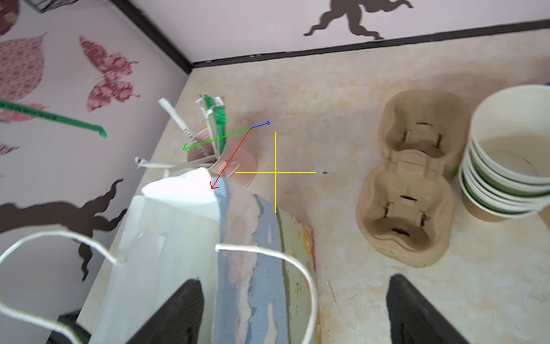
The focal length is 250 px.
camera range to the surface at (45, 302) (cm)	67.4
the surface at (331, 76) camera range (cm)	56.5
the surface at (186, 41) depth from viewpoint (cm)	78.8
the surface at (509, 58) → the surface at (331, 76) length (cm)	32.8
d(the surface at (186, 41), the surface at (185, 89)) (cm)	14.1
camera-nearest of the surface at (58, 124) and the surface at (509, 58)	surface at (509, 58)
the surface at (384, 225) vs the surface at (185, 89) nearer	surface at (384, 225)
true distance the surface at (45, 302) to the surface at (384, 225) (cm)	79.5
